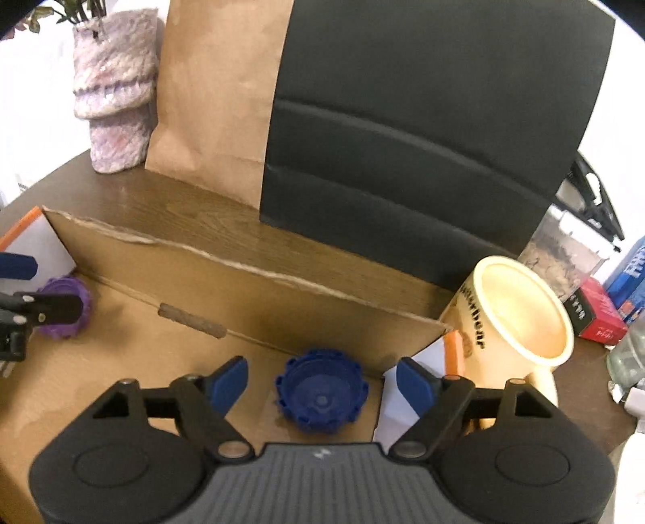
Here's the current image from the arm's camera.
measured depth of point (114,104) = 0.252 m
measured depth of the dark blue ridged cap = 0.170 m
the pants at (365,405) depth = can't see any pants
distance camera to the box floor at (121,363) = 0.168 m
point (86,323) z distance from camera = 0.178 m
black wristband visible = no
